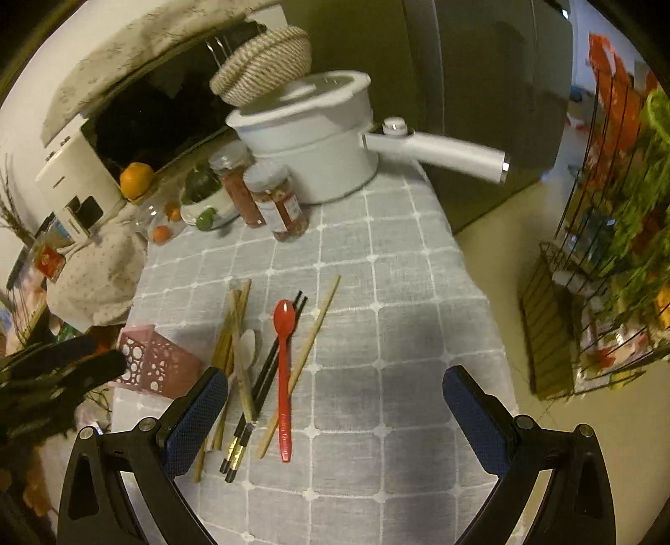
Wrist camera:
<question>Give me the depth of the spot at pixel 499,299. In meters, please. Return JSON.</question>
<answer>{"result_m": 0.570}</answer>
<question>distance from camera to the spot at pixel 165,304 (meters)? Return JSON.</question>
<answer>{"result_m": 0.375}</answer>
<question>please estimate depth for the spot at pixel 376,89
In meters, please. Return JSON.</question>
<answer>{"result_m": 0.444}</answer>
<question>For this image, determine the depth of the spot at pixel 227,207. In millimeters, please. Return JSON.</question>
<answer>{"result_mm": 404}</answer>
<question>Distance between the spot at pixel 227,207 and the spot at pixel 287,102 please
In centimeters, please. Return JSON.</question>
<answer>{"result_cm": 20.7}</answer>
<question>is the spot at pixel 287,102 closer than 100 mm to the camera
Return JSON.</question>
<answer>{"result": false}</answer>
